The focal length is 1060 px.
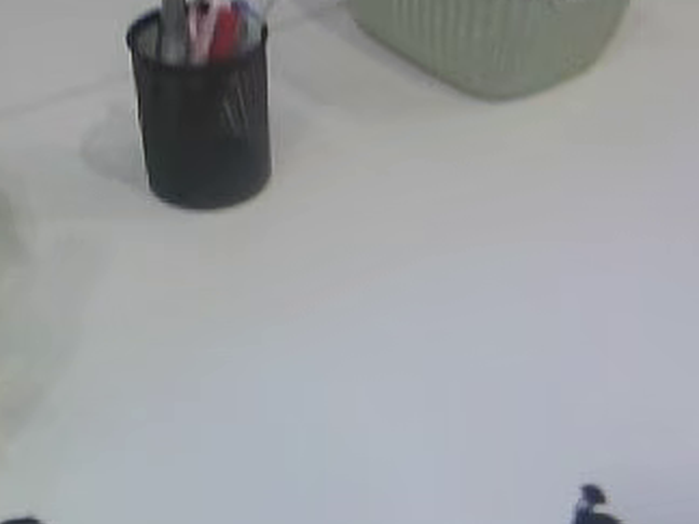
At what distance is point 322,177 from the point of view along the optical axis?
2.250 ft

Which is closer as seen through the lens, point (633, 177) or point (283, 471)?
point (283, 471)

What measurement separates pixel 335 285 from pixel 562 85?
0.893 ft

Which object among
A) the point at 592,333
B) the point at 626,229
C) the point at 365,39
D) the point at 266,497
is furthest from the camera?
the point at 365,39

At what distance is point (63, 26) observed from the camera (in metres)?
0.83

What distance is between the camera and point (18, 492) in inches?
19.16

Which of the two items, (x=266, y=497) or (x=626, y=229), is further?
(x=626, y=229)

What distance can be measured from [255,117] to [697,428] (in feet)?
0.99

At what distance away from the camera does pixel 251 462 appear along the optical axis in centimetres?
50.5

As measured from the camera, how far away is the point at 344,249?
0.63m

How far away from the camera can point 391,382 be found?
0.55 m

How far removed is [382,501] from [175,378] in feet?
0.42

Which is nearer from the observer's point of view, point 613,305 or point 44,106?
point 613,305

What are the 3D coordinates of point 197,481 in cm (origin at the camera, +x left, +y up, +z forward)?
(7.2, -10.4, 49.5)

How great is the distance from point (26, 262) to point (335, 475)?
0.24 m

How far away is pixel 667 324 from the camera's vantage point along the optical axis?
23.17 inches

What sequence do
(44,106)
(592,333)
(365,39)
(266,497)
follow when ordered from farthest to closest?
(365,39) > (44,106) > (592,333) > (266,497)

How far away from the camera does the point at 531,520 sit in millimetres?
485

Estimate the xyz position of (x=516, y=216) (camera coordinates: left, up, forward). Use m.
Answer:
(-0.102, 0.027, 0.659)

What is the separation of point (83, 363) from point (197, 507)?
0.12 metres

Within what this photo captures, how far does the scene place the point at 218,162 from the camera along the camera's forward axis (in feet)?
2.09

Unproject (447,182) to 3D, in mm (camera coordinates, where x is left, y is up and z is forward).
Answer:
(-62, 51, 685)

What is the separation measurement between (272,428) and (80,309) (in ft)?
0.46
